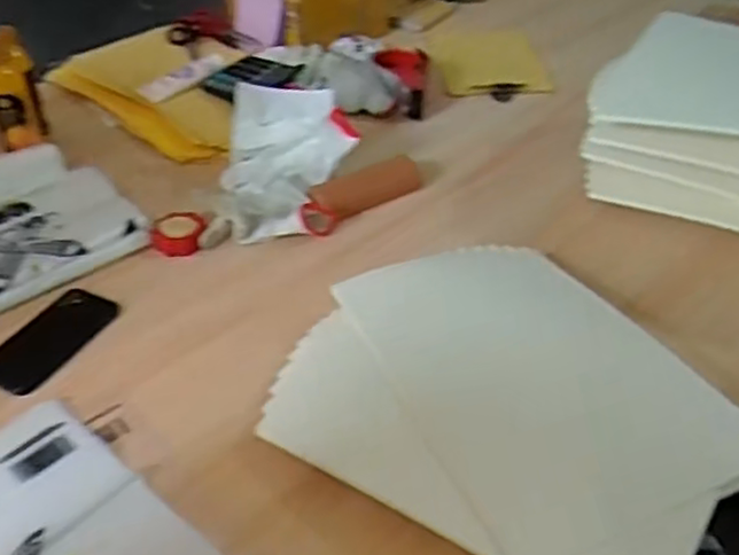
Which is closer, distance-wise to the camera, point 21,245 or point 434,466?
point 434,466

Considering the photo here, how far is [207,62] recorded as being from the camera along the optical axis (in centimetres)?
119.3

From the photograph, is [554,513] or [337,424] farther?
[337,424]

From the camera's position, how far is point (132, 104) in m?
1.146

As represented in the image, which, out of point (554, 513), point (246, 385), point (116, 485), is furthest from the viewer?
point (246, 385)

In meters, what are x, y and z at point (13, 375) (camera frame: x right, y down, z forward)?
(-0.359, 0.099, 0.766)

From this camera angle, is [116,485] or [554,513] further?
[116,485]

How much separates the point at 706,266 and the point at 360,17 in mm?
766

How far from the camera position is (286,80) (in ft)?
3.759

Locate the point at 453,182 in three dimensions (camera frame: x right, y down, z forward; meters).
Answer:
(0.114, -0.128, 1.027)

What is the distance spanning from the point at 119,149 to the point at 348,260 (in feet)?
1.431

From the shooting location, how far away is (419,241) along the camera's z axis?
37.45 inches

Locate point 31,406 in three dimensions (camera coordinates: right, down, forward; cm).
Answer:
(-33.0, 12.6, 74.3)

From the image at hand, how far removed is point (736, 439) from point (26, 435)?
0.636 m

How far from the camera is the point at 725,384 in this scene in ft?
2.543

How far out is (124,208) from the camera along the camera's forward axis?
954mm

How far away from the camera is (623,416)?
2.096ft

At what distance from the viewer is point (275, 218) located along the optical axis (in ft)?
3.025

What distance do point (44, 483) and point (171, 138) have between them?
22.41 inches

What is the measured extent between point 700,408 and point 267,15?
952mm

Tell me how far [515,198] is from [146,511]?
1.965 feet

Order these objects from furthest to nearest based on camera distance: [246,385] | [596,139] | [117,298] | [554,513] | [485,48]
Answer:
[485,48] > [596,139] > [117,298] > [246,385] > [554,513]

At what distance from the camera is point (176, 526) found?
63.6cm
